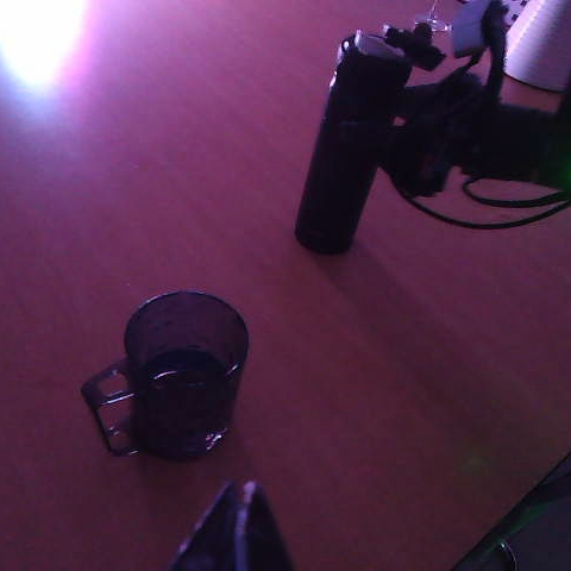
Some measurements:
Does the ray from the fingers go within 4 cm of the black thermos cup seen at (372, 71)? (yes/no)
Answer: no
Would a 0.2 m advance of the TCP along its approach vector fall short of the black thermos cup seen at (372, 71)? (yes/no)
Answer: yes
